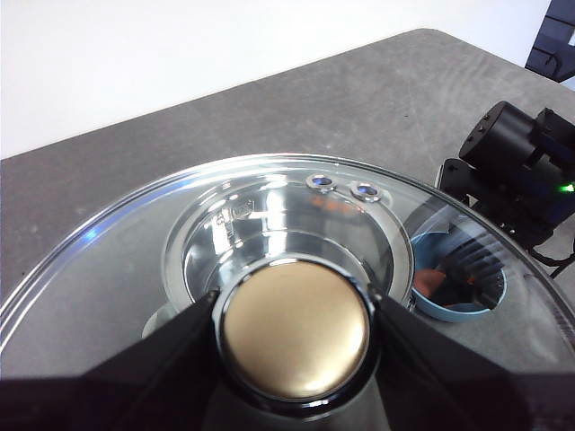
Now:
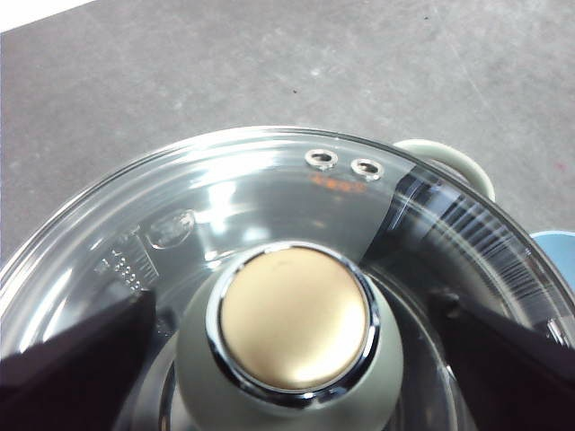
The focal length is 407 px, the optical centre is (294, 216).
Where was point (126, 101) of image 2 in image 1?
[213, 158]
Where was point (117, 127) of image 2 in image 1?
hidden
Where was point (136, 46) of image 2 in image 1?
[220, 127]
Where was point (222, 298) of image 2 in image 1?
moved
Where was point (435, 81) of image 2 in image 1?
[405, 154]
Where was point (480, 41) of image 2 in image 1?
[440, 131]
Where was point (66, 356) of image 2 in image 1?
on the gripper
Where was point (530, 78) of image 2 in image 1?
hidden
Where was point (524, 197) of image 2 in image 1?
hidden
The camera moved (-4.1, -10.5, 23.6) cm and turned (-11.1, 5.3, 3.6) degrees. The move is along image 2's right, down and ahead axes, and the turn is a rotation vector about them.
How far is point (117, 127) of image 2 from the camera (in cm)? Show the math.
Same point in image 1: hidden, so can't triangulate
Depth by eye ≈ 40.9 cm
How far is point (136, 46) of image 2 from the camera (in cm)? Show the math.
Same point in image 1: (220, 127)
Lens distortion: small
Without the rotation = (220, 127) rotated by (11.1, -5.3, -3.6) degrees = (165, 43)
Shift in x = 165 − 136 = 29 px
Pixels from centre = 165 − 294 = -129 px
Depth = (focal length × move right − pixels from centre × move ahead) ÷ shift = (407 × (-4.1) − (-129) × 23.6) ÷ 29 = (-1668.7 − (-3044.4)) ÷ 29 = 1375.7 ÷ 29 = 47.4 cm
